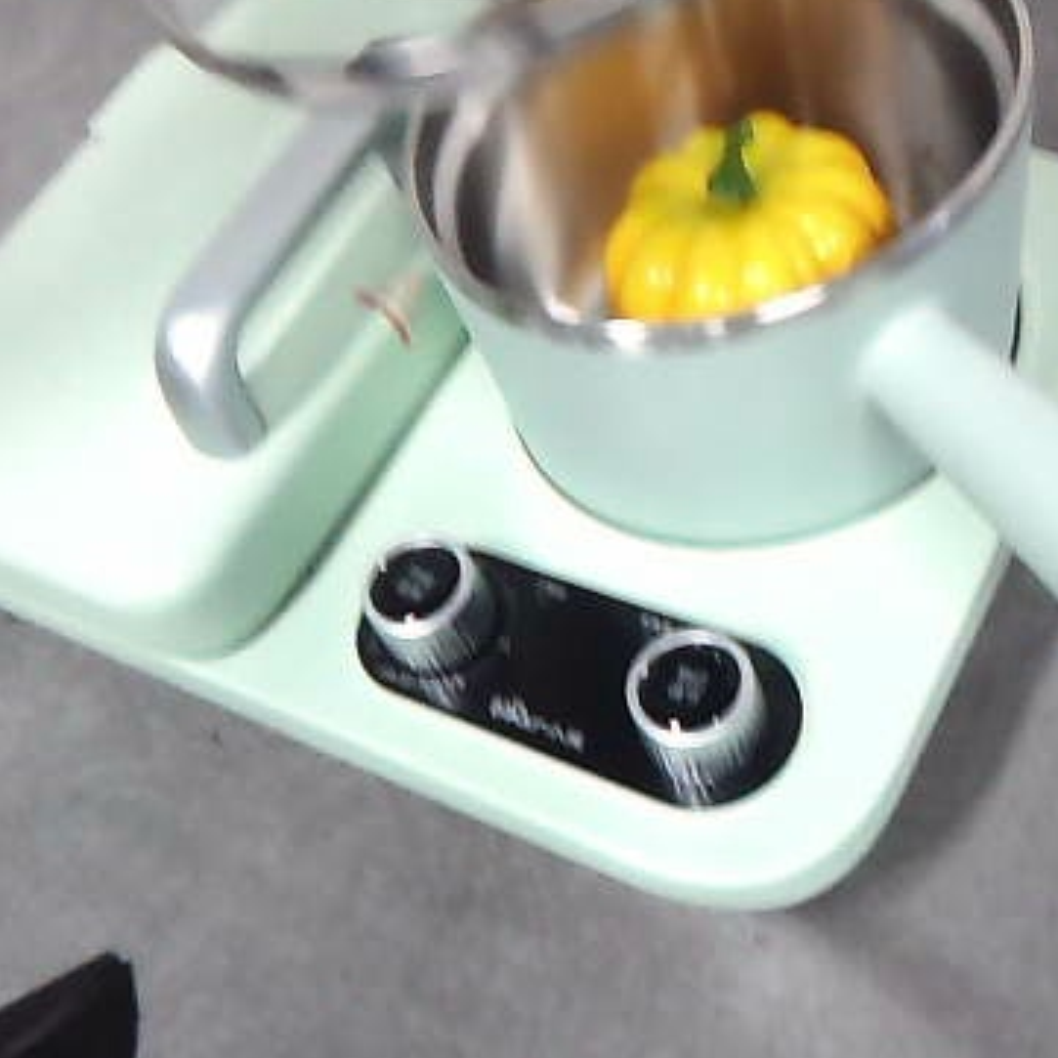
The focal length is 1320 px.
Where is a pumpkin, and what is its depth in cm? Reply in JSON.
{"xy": [748, 221], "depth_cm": 35.0}
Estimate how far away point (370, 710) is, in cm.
36.7
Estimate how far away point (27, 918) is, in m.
0.425
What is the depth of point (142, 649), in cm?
39.1
